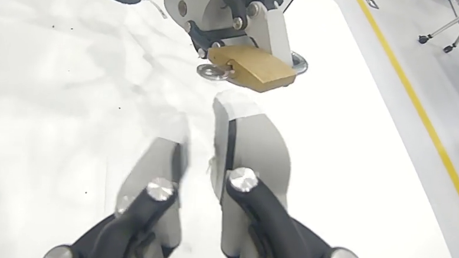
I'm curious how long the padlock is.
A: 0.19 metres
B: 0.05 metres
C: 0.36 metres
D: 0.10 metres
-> B
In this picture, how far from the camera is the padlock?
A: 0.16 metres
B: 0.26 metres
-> A
